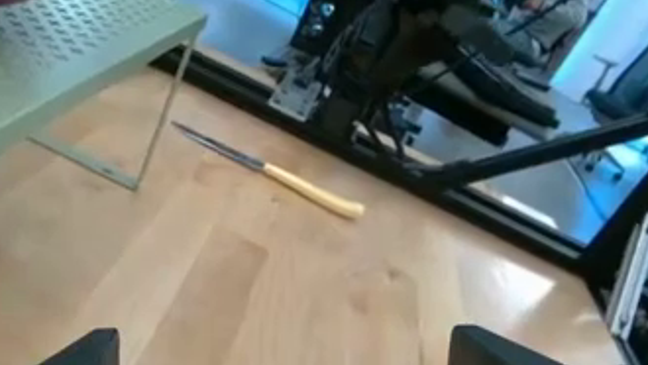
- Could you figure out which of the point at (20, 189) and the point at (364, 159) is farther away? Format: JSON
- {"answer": "point at (364, 159)"}
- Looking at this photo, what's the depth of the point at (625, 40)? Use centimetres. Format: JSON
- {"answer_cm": 515.6}
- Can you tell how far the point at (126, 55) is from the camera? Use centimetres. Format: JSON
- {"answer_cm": 31.5}
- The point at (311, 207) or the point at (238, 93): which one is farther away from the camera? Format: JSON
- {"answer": "point at (238, 93)"}
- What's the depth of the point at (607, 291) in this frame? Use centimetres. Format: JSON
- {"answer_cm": 81.4}
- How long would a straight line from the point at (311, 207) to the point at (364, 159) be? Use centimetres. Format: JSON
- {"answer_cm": 17.6}
